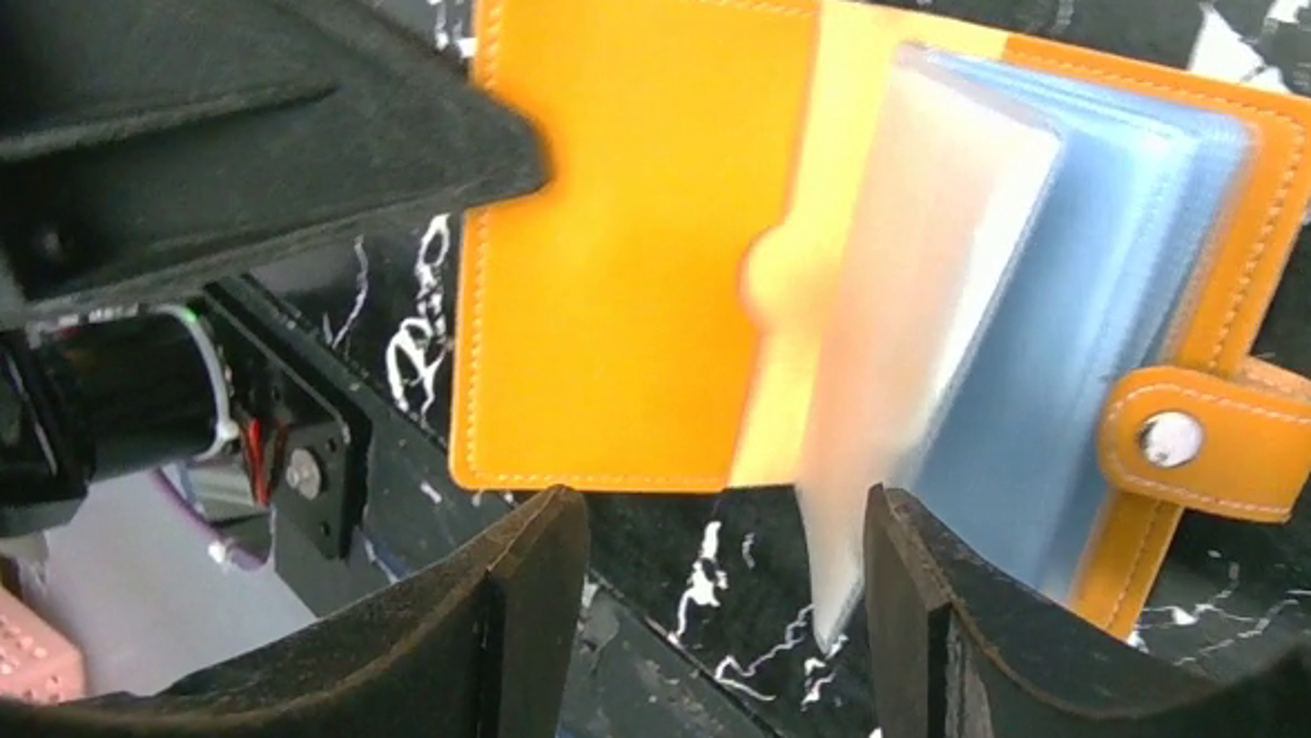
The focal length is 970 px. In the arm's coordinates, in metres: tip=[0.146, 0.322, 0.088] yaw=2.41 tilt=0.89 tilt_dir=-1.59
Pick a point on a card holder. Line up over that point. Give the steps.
Card holder: pixel (692, 79)
Going straight down, the gripper lands at: (847, 454)
Error right in the picture ≈ -0.024 m
Error up in the picture ≈ 0.066 m
Picture right, in the arm's axes = (cos(yaw), sin(yaw)) = (cos(2.41), sin(2.41)) = (-0.744, 0.668)
Picture up, in the arm's axes = (-sin(yaw), cos(yaw)) = (-0.668, -0.744)
Move = error right × picture right + error up × picture up = -0.024 × (-0.744, 0.668) + 0.066 × (-0.668, -0.744) = (-0.026, -0.065) m
Target = tip + move = (0.146, 0.322) + (-0.026, -0.065) = (0.120, 0.257) m
Length of the move = √((-0.026)² + (-0.065)²) = 0.070 m
Lined up already (within 0.02 m)? 0.070 ≥ 0.02, so no
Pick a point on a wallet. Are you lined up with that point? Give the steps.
Wallet: pixel (895, 250)
Going straight down, the gripper lands at: (847, 454)
Error right in the picture ≈ 0.008 m
Error up in the picture ≈ 0.037 m
Picture right, in the arm's axes = (cos(yaw), sin(yaw)) = (cos(2.41), sin(2.41)) = (-0.744, 0.668)
Picture up, in the arm's axes = (-sin(yaw), cos(yaw)) = (-0.668, -0.744)
Move = error right × picture right + error up × picture up = 0.008 × (-0.744, 0.668) + 0.037 × (-0.668, -0.744) = (-0.031, -0.022) m
Target = tip + move = (0.146, 0.322) + (-0.031, -0.022) = (0.115, 0.300) m
Length of the move = √((-0.031)² + (-0.022)²) = 0.038 m
Lined up (within 0.02 m)? 0.038 ≥ 0.02, so no
